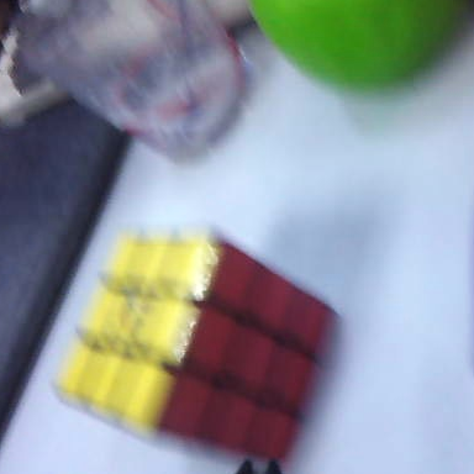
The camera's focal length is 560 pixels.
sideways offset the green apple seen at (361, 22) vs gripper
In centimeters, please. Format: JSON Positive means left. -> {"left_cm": -2.2}
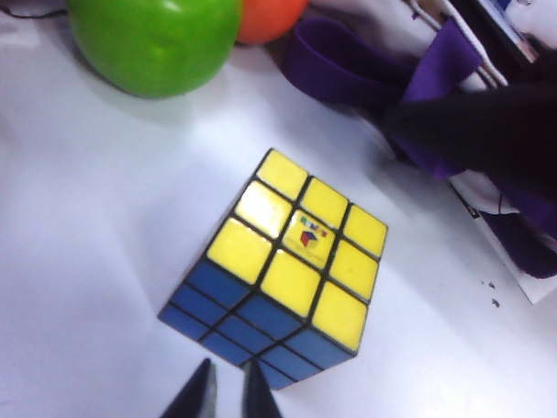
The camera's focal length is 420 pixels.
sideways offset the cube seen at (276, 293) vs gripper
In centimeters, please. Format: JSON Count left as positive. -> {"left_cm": -1.1}
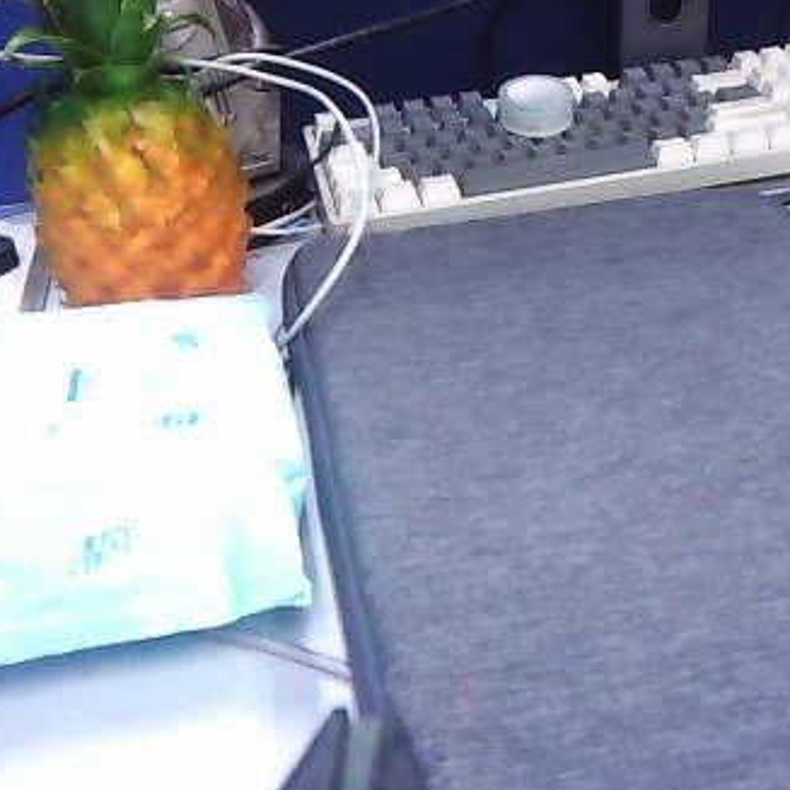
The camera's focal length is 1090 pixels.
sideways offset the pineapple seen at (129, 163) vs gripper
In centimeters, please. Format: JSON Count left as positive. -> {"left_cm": 14.9}
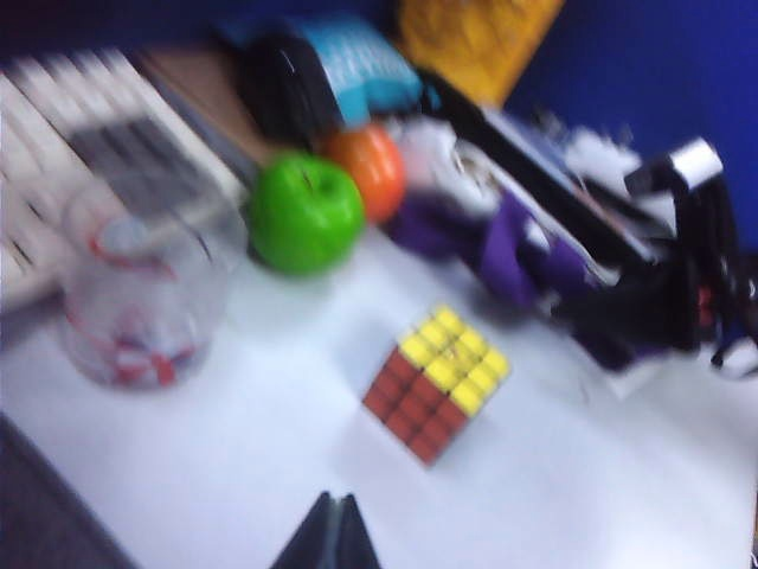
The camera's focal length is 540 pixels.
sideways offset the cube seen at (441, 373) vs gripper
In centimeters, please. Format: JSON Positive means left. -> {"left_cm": -3.6}
